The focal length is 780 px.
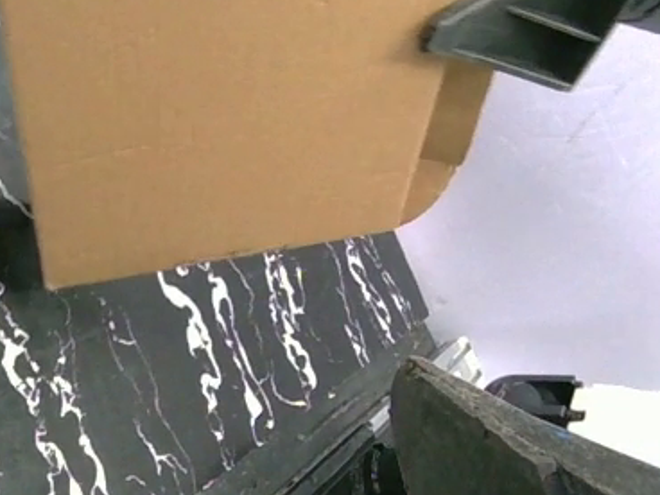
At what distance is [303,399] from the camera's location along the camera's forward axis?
0.547 m

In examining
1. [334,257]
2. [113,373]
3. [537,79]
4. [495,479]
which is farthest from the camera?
[334,257]

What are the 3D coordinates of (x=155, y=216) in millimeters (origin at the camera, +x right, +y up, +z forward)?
(-76, 14, 329)

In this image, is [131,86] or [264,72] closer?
[131,86]

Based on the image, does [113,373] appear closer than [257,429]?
Yes

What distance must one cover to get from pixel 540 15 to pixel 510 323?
0.525 meters

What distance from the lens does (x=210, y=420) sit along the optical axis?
0.450 m

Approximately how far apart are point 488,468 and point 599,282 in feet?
2.348

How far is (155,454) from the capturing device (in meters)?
0.399

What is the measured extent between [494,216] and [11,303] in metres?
0.558

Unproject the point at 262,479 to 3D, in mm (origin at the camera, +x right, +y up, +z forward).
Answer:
(-42, -143, 475)

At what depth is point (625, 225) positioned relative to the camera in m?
0.772

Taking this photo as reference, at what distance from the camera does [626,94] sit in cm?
75.2

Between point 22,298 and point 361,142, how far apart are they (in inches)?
6.92

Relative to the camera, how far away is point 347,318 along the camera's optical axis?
25.51 inches

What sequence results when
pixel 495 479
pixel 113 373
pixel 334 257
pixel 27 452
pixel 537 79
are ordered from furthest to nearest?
pixel 334 257 > pixel 113 373 > pixel 537 79 > pixel 27 452 > pixel 495 479

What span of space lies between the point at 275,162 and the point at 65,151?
91mm

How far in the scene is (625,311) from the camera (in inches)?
30.95

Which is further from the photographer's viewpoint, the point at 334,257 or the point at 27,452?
the point at 334,257

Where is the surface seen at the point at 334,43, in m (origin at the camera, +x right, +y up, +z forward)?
(0.000, 0.078, 0.309)

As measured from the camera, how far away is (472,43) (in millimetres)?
336

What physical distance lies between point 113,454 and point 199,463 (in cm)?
6.7

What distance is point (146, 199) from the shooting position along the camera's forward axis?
322 millimetres
